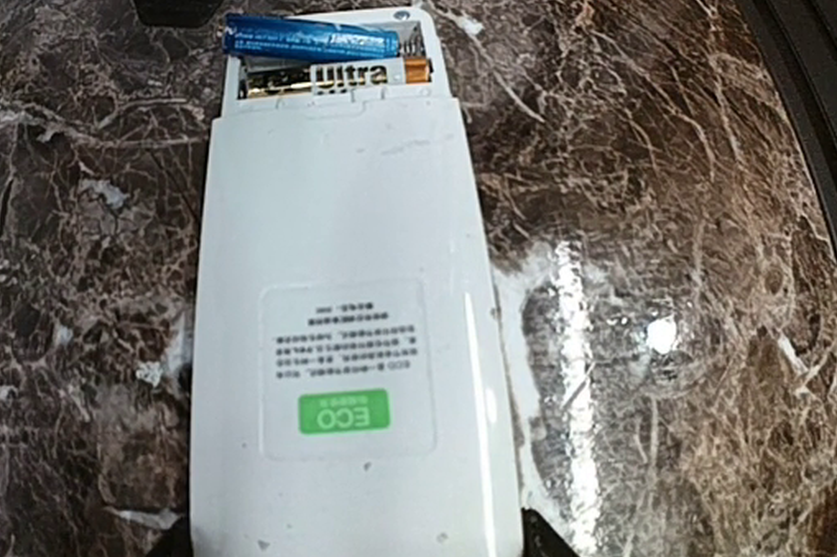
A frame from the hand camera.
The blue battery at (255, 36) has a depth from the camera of 0.13 m.
